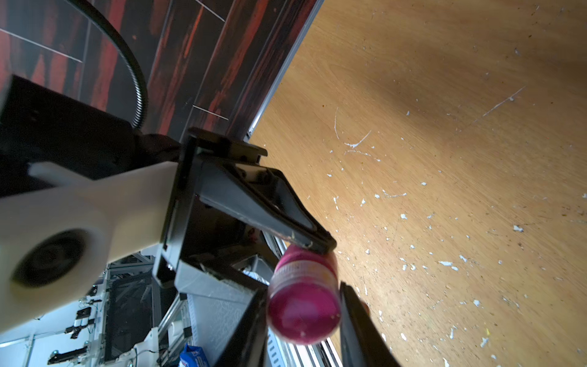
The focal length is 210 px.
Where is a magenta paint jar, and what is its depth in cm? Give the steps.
Position in the image: (302, 302)
Edge pixels: (268, 292), (338, 297)
Span in the image = √((338 - 268)² + (297 - 292)²) = 70 px
Physical span ≈ 2.8 cm
Depth = focal length · physical span / span in the image = 210 · 2.8 / 70 = 8.4 cm
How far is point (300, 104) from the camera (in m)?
0.495
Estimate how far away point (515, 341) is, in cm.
21.2
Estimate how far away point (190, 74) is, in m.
0.562
